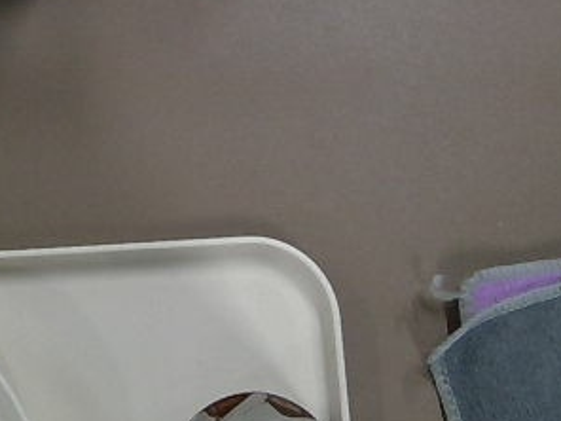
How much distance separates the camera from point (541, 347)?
1.172ft

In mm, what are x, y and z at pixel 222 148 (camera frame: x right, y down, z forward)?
(-24, -26, 366)

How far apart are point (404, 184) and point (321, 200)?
3.6cm

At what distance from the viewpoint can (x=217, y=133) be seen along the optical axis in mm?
367

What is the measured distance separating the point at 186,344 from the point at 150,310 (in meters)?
0.020

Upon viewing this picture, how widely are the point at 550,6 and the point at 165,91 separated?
6.75 inches

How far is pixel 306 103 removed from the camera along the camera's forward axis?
14.69 inches

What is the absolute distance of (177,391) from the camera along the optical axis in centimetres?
34.7

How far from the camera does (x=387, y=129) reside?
375 mm

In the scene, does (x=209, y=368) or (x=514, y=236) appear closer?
(x=209, y=368)

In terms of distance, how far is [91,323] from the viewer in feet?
1.137

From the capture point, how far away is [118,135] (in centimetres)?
36.2

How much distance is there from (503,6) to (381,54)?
0.058 metres

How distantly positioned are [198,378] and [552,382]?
139 millimetres

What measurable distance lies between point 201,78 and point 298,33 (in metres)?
0.046

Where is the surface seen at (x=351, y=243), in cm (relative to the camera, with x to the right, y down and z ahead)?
(2.9, 1.4, 36.6)

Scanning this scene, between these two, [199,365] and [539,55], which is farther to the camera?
[539,55]

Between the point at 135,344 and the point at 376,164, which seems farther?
the point at 376,164

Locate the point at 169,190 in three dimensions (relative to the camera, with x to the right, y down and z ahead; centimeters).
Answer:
(-4.6, -0.8, 36.1)

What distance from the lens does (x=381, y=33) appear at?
0.382 m

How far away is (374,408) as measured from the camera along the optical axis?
35.7 cm
